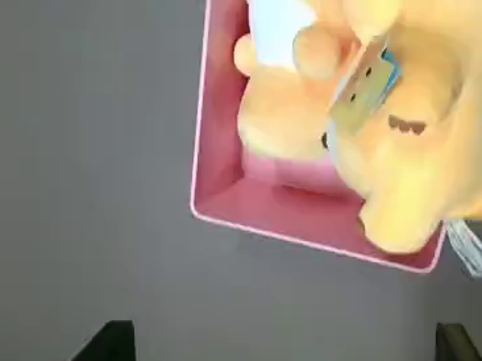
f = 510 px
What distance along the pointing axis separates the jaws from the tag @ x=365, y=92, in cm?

17.3

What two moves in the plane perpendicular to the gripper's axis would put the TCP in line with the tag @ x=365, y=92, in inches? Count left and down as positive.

-1.4, -2.9

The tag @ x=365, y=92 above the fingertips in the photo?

yes

